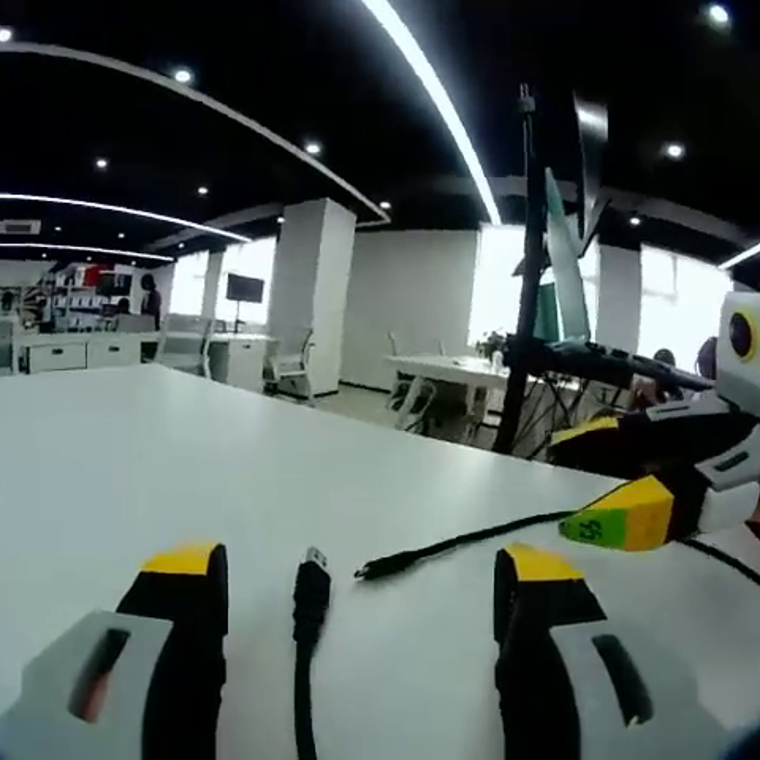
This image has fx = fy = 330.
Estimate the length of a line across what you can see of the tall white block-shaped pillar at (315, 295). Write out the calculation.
Real span ≈ 102.5 cm
Opposite edges: (270, 291), (346, 299)
Span in the image = √((346 − 270)² + (299 − 291)²) = 76 px
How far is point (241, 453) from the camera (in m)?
0.31
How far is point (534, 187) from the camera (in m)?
0.46
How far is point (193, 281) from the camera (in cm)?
583.6
